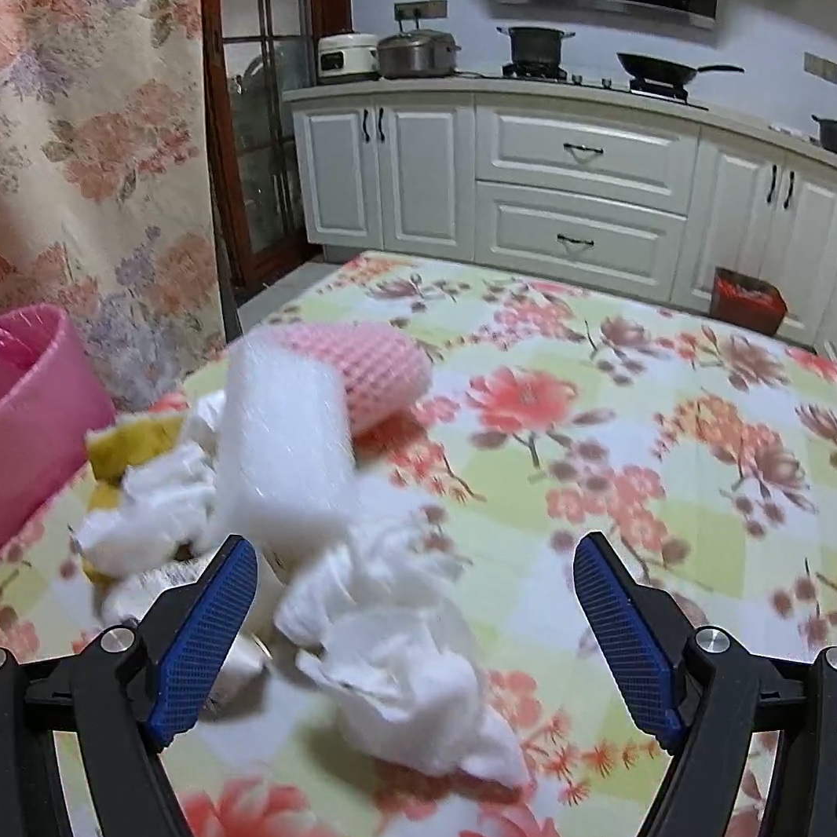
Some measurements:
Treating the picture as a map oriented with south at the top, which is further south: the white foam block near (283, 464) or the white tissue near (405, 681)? The white foam block.
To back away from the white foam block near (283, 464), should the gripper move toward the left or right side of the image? Right.
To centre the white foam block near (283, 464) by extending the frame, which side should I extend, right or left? Left.
